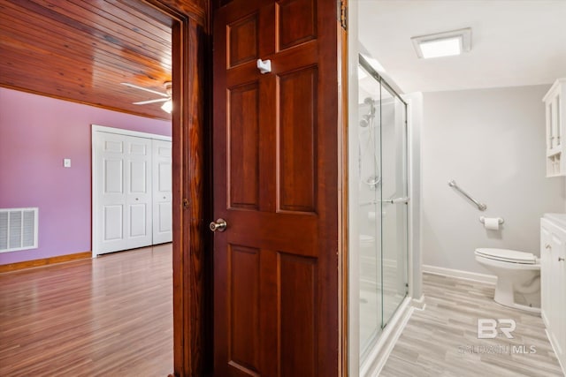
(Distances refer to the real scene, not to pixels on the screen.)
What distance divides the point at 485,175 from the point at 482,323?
1.77m

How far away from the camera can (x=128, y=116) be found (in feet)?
17.0

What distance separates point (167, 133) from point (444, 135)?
480cm

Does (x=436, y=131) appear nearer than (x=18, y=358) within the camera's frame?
No

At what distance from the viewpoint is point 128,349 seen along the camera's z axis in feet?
6.59

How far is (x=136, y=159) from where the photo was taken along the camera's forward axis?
522 cm

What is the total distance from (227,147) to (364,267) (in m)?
1.08

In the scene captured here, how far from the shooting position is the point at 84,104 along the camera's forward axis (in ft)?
14.9

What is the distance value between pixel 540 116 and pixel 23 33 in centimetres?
511

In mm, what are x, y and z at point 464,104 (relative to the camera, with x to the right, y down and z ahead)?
(2169, -1003, 3541)

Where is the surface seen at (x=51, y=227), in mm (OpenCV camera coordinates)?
(-3310, 557, 4246)

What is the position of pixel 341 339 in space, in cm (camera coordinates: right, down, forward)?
(23, 59, 116)

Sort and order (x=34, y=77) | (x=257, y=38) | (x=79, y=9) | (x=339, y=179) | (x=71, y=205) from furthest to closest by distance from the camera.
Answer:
(x=71, y=205), (x=34, y=77), (x=79, y=9), (x=257, y=38), (x=339, y=179)

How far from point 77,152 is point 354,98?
4.71 m

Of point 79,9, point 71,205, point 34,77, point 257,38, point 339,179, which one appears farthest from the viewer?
point 71,205

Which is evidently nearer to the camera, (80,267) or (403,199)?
(403,199)

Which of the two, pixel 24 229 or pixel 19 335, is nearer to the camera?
pixel 19 335

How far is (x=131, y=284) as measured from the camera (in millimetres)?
3287

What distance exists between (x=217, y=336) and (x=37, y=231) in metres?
3.98

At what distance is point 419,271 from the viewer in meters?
2.71

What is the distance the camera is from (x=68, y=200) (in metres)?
4.42

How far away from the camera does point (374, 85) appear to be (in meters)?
1.96

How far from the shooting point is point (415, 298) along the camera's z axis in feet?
8.87
